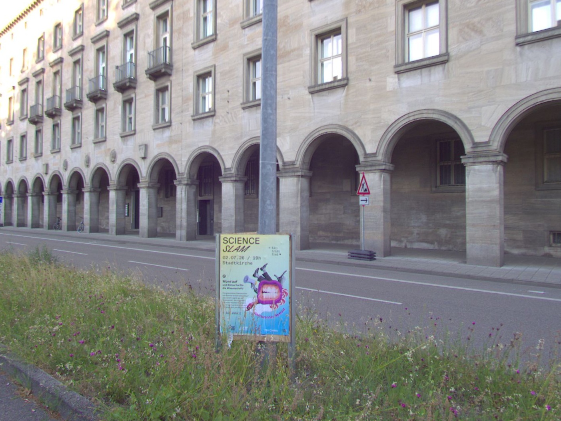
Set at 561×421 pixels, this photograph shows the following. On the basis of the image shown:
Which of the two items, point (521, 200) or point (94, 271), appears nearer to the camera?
point (94, 271)

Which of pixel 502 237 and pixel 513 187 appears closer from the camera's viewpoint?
pixel 502 237

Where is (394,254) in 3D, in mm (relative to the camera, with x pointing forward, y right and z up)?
(15620, 4253, -1627)

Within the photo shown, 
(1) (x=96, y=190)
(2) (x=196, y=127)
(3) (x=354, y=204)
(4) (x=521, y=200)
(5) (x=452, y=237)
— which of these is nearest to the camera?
(4) (x=521, y=200)

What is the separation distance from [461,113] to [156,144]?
16.3 m

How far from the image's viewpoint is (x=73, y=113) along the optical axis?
96.9ft

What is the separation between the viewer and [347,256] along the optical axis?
15376 millimetres

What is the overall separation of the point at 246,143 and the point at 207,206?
8743 millimetres

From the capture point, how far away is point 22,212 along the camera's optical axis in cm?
3695

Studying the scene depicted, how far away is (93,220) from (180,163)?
1085 centimetres

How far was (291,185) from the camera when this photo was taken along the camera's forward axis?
56.3 feet

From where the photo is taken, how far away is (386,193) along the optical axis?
48.9ft

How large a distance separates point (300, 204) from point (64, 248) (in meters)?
11.2

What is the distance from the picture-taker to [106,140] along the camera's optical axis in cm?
2655

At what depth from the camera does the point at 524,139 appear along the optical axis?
15254 mm

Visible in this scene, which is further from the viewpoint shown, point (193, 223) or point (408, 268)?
point (193, 223)

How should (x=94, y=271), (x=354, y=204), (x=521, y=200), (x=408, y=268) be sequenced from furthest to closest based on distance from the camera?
(x=354, y=204) > (x=521, y=200) > (x=408, y=268) > (x=94, y=271)

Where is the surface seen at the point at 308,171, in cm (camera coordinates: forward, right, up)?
(1741, 119, 166)

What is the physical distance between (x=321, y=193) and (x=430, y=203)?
5.23 metres

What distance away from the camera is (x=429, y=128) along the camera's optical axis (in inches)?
677

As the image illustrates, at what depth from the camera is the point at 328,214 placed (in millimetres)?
20056

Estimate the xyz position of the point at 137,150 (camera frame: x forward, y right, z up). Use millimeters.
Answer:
(24246, -8993, 3666)

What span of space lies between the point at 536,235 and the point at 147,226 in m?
19.1
